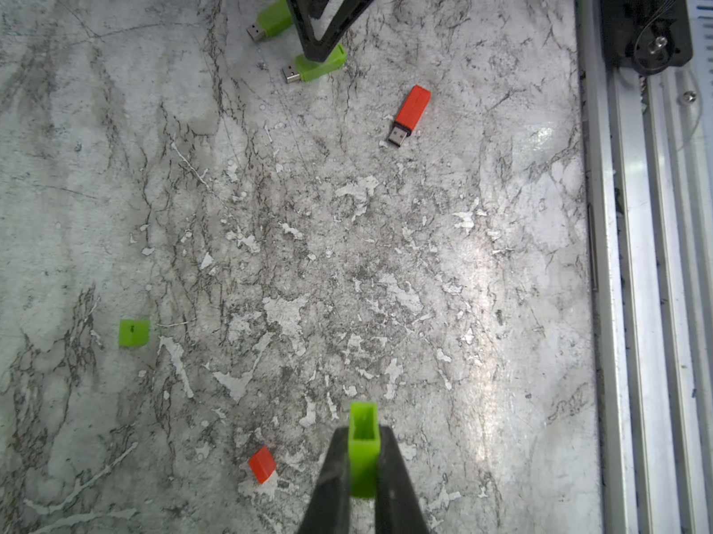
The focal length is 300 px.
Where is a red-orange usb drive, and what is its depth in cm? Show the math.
Position in the image: (414, 106)
Edges: (394, 143), (423, 88)
Apparent size = √((423 − 394)² + (143 − 88)²) = 62 px
Actual size ≈ 5.3 cm
Distance = focal length × actual size ÷ apparent size = 300 × 5.3 ÷ 62 = 25.6 cm
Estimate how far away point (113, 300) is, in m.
0.223
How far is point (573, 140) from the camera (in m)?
0.251
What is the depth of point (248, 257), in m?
0.230
